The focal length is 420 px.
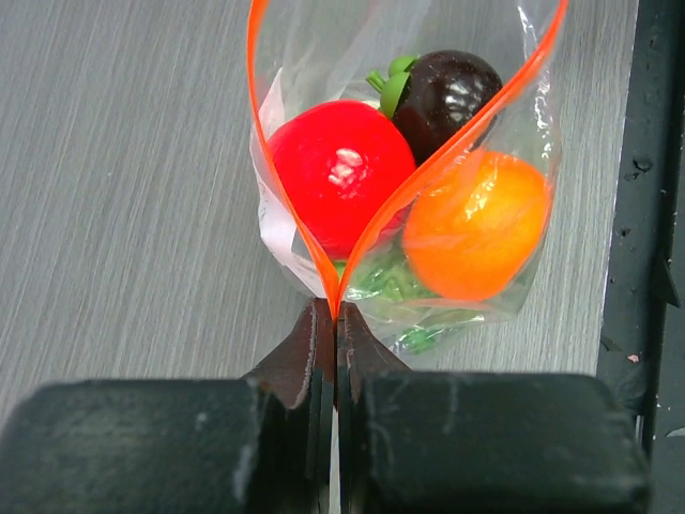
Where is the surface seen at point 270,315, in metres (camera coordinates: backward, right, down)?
(-0.345, -0.060, 0.046)

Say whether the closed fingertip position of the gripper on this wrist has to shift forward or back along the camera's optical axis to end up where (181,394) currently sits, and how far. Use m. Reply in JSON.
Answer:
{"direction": "back", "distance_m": 0.116}

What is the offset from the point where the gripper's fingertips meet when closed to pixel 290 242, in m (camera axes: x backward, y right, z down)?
(-0.032, -0.019, -0.025)

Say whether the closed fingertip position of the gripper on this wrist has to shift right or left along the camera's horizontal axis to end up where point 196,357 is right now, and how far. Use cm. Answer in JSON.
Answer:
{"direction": "left", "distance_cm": 11.9}

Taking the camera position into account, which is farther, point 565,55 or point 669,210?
point 565,55

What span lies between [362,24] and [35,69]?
330mm

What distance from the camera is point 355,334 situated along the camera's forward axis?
0.108m

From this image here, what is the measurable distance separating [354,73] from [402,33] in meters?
0.059

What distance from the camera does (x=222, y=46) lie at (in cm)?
39.5

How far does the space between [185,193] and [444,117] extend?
0.252 meters

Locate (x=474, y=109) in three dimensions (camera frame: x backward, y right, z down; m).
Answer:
(-0.209, 0.065, -0.075)

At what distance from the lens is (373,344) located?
10.1cm

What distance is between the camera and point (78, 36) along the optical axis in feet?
1.373

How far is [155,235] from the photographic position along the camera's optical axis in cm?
37.0

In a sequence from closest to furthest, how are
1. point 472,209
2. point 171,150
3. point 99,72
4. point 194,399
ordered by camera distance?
point 194,399 < point 472,209 < point 171,150 < point 99,72

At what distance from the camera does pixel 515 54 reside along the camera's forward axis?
14.04 inches

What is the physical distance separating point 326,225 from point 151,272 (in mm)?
238

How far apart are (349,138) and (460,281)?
3.24 inches

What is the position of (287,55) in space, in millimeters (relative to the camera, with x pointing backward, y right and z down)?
(-362, -49, -177)

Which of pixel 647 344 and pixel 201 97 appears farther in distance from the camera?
pixel 201 97

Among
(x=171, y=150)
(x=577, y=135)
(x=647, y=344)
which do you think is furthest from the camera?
(x=171, y=150)

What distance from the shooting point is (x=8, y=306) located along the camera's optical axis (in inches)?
14.83

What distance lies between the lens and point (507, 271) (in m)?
0.192

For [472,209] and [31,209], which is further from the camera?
[31,209]

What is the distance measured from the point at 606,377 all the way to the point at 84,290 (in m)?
0.439

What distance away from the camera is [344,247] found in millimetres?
197

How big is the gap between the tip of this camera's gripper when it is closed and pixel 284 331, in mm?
201
